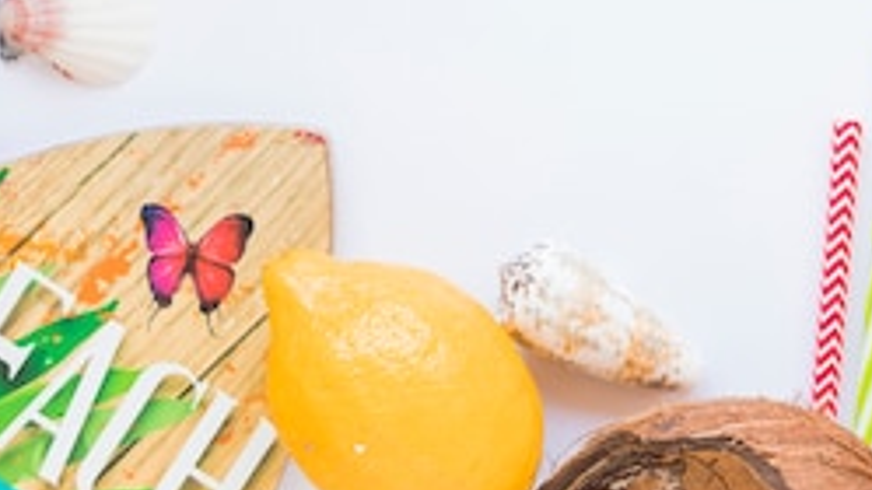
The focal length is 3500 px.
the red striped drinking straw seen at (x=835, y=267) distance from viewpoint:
82.6 centimetres
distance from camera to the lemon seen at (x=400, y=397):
77.6 centimetres
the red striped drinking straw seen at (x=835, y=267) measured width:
0.7 centimetres
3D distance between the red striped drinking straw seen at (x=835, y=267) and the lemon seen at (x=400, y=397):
11.1 centimetres
